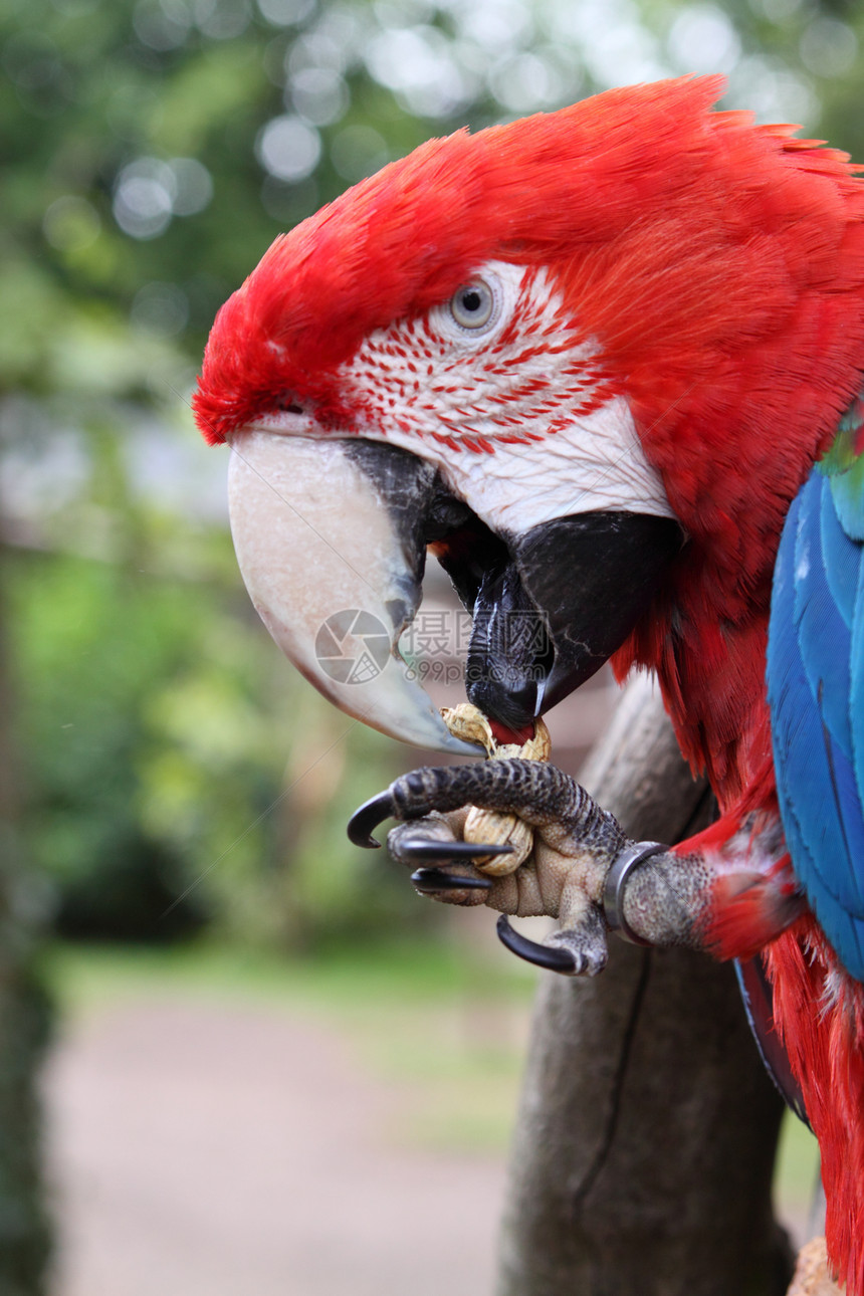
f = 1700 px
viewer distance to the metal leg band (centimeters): 38.3
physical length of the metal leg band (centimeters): 2.1
